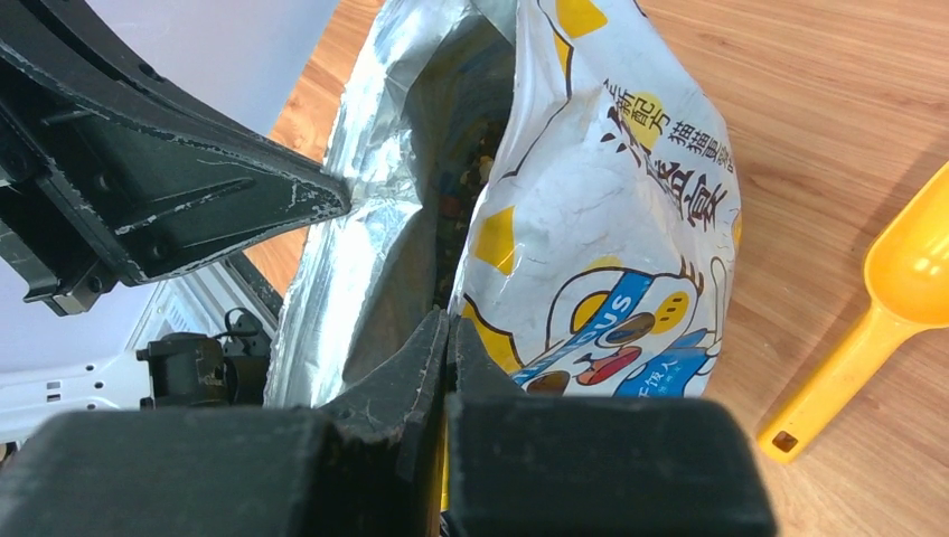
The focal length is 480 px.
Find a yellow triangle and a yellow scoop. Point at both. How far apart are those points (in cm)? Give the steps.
Yellow triangle: pixel (496, 237), depth ≈ 14.7 cm
Yellow scoop: pixel (908, 256), depth ≈ 27.3 cm
Difference across the image ≈ 24.4 cm
Depth difference = 27.3 - 14.7 = 12.6 cm
Straight-line distance = √(difference across the image² + depth difference²) = √(24.4² + 12.6²) = 27.5 cm
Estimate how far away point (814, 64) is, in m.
0.343
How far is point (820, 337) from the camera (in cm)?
31.6
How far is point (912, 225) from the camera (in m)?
0.271
